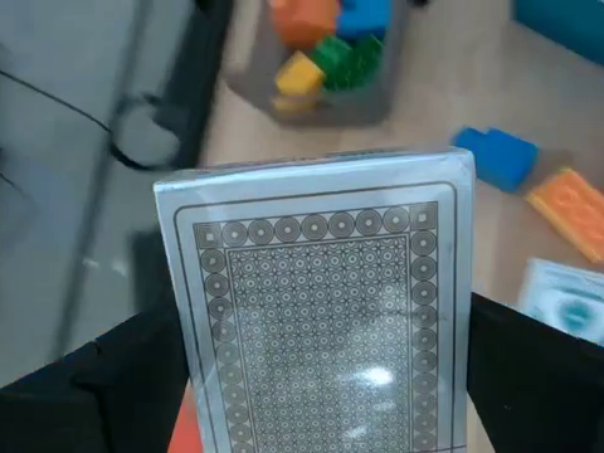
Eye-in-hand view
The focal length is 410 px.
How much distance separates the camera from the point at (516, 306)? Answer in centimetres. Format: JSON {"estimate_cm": 31.5}
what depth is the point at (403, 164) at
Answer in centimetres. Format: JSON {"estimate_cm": 8.0}
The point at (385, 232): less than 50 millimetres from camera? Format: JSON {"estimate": false}
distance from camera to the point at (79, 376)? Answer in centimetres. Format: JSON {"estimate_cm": 6.0}
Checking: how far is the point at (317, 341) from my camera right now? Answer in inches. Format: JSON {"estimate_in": 3.5}
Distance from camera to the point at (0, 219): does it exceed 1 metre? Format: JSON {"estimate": true}
